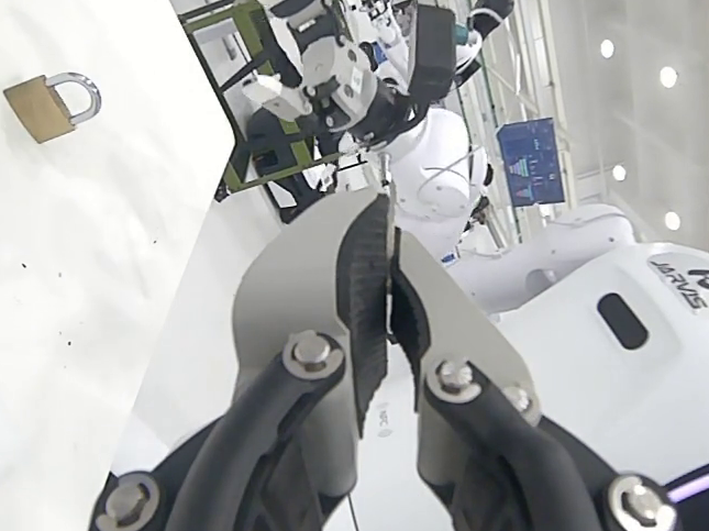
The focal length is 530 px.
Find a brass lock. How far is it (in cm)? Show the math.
Pixel: (46, 118)
Endpoints: (45, 77), (67, 132)
Span in the image = √((67 - 45)² + (132 - 77)²) = 59 px
True span ≈ 4.2 cm
Distance from the camera = focal length · true span / span in the image = 530 · 4.2 / 59 = 37.7 cm
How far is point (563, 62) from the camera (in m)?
5.758
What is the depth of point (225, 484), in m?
0.071
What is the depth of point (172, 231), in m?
0.567
